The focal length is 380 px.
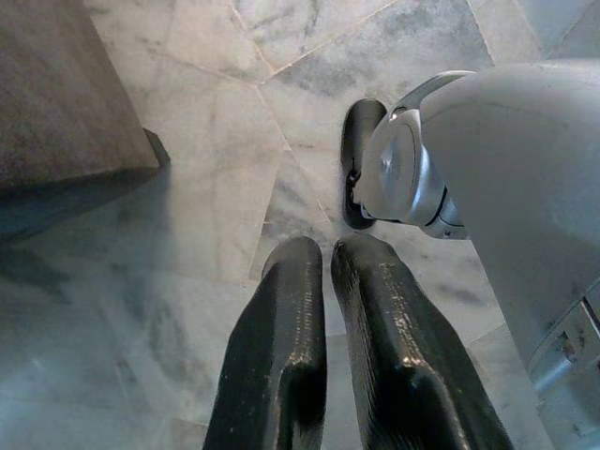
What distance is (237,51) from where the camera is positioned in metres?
0.591

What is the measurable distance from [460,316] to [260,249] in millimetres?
371

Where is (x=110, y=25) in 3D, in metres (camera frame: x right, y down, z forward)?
(-0.306, -0.314, 0.595)

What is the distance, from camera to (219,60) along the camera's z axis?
597 millimetres

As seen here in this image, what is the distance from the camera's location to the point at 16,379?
0.820 m

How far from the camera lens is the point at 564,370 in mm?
111

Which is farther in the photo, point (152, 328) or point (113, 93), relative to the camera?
point (152, 328)

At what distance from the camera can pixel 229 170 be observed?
63.7 cm

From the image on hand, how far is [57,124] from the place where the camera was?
1.024 feet

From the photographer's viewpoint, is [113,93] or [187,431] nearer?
[113,93]

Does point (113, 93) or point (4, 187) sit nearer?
point (4, 187)

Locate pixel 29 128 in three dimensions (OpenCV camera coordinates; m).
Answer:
(-0.202, -0.070, 0.277)

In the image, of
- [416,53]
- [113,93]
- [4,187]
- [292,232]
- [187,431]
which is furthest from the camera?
[187,431]

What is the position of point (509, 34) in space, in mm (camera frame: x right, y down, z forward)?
(301, -281, 559)

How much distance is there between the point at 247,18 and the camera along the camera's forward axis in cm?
57.9

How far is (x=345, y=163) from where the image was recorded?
1.977 feet

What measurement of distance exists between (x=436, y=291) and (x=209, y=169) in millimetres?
441

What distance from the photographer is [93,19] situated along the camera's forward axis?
0.593 metres

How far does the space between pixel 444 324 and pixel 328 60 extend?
0.585 metres

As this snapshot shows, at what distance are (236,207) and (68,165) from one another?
35.3cm

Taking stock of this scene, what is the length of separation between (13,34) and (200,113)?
323mm

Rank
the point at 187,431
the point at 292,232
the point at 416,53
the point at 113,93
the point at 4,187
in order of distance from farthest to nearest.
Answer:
the point at 187,431 > the point at 292,232 > the point at 416,53 > the point at 113,93 > the point at 4,187

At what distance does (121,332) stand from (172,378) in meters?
0.134
